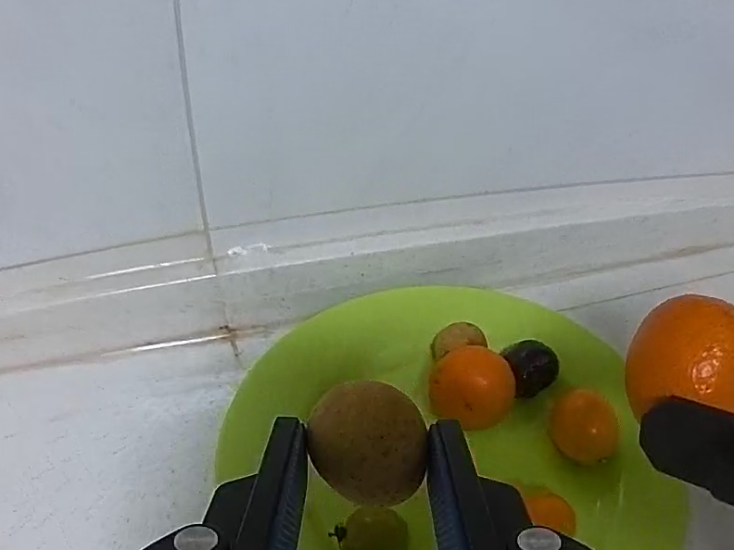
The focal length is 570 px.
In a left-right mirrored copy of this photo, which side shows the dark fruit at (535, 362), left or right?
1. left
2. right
1
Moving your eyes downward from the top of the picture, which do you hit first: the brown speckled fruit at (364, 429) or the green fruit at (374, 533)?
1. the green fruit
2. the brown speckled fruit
2
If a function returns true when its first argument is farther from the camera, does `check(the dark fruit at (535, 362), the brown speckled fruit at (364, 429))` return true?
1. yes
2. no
1
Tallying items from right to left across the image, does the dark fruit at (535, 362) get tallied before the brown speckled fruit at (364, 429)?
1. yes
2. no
1
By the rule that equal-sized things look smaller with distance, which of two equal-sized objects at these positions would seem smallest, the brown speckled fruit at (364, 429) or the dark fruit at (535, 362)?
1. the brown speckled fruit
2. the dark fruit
2
